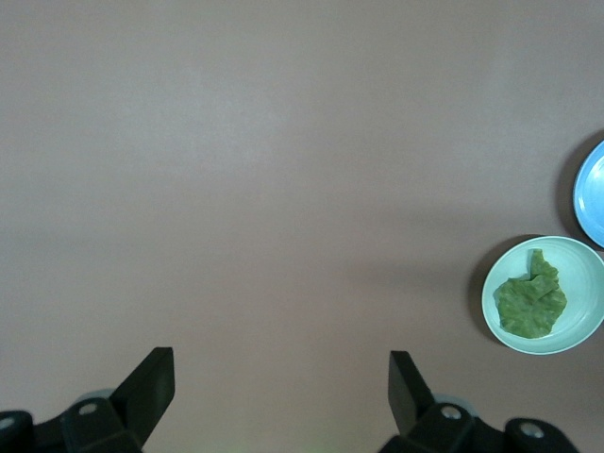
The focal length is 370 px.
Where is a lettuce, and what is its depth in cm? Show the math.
Position in the image: (530, 304)
Edge pixels: (506, 330), (557, 272)
Size in the image = √((557 − 506)² + (330 − 272)²) = 77 px
Real size ≈ 12.3 cm
Distance = focal length × real size ÷ size in the image = 370 × 12.3 ÷ 77 = 59.1 cm
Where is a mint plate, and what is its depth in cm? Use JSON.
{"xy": [581, 274], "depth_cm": 58.2}
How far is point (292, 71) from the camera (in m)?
0.56
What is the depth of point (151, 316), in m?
0.65
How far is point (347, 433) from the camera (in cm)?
66.8
